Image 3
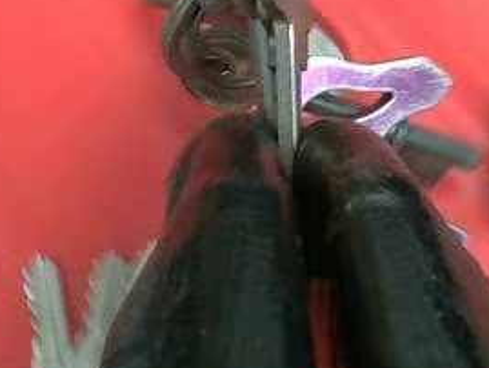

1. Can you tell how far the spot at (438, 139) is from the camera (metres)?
approximately 0.150 metres
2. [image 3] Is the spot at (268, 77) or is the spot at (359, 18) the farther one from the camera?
the spot at (359, 18)
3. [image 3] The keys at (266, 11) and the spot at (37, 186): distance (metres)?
approximately 0.085 metres
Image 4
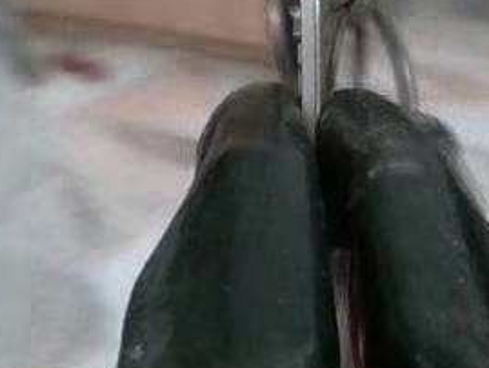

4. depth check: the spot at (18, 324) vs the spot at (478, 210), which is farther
the spot at (18, 324)
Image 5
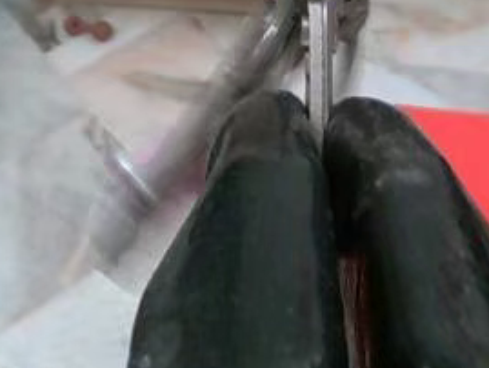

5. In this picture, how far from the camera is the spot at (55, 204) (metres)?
approximately 1.159 metres
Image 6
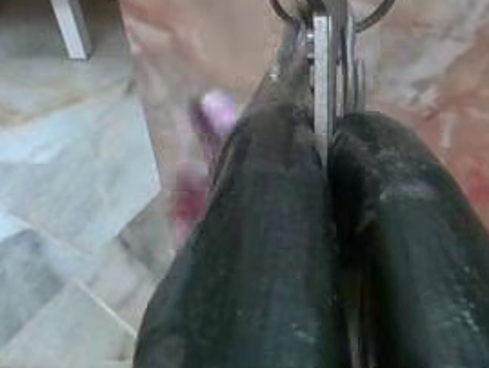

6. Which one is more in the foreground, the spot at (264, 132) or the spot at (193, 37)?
the spot at (264, 132)
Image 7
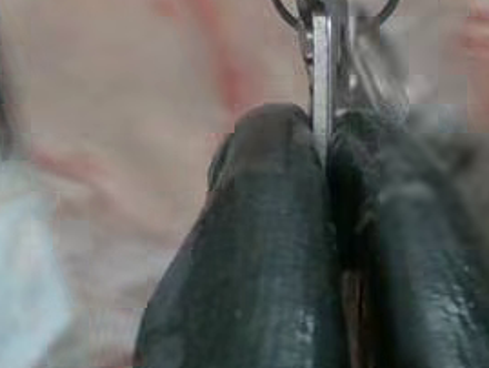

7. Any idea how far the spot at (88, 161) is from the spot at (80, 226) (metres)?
approximately 0.059 metres
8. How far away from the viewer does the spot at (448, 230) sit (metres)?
approximately 0.065 metres
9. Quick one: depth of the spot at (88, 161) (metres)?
approximately 0.485 metres
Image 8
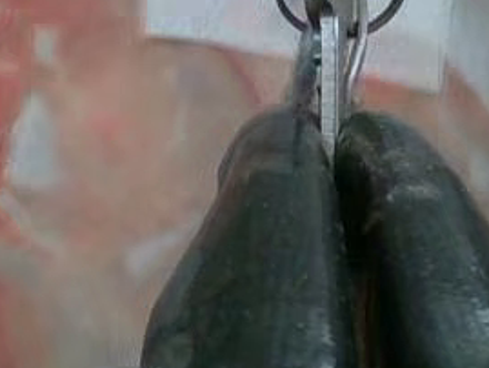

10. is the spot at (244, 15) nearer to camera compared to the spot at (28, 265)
yes
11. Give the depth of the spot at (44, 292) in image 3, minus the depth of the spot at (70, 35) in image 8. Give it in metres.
-0.067 metres
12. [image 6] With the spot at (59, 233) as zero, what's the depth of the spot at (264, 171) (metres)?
approximately -1.120 metres
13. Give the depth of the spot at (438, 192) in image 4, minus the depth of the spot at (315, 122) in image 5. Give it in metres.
-0.030 metres
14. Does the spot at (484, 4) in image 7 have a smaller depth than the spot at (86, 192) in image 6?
yes
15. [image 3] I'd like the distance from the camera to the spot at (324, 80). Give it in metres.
approximately 0.132 metres
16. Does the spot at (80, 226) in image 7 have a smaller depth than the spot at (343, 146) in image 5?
no
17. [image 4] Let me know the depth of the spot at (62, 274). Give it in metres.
approximately 1.032 metres
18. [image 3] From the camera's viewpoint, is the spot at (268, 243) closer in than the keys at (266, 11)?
yes
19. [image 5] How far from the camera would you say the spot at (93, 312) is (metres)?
approximately 1.019 metres
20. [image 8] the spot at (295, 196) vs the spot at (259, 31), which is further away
the spot at (259, 31)
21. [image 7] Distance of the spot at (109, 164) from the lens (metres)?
approximately 0.487 metres
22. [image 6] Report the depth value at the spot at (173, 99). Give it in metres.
approximately 0.577 metres
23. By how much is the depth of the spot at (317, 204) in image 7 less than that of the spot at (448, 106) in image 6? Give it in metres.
0.480 metres
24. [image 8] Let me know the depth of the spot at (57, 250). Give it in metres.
approximately 0.261 metres
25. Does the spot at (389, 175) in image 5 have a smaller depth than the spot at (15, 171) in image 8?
yes
